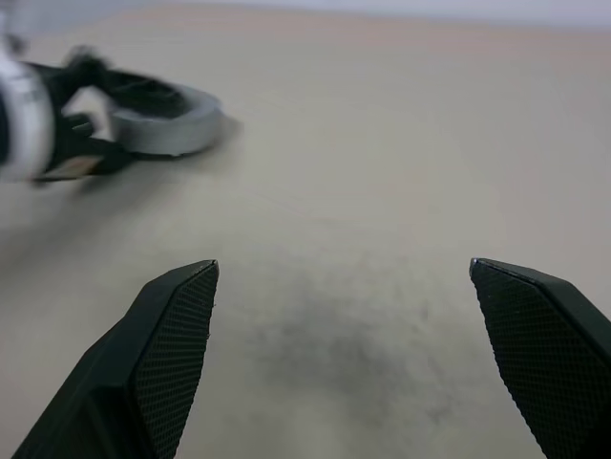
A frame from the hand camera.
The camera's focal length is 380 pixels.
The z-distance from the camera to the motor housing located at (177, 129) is 0.27 metres.
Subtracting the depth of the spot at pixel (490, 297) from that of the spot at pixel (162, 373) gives -0.03 metres.
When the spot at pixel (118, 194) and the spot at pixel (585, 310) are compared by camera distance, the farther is the spot at pixel (118, 194).
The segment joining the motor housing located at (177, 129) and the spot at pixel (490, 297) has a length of 0.24 metres.
